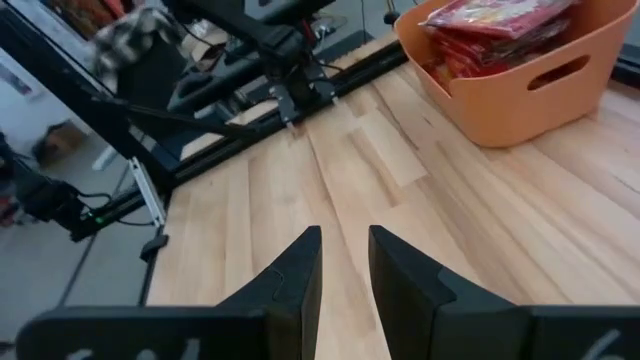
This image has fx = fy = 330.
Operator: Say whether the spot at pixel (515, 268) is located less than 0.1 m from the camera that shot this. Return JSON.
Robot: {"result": false}
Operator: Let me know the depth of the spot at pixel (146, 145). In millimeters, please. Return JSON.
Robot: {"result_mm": 683}
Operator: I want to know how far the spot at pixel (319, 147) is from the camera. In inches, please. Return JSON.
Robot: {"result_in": 23.1}
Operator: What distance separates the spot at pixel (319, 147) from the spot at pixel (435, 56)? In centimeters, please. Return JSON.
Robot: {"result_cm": 24.8}
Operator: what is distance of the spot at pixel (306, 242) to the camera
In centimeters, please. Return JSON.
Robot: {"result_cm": 9.0}
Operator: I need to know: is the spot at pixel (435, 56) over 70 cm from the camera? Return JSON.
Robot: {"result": false}
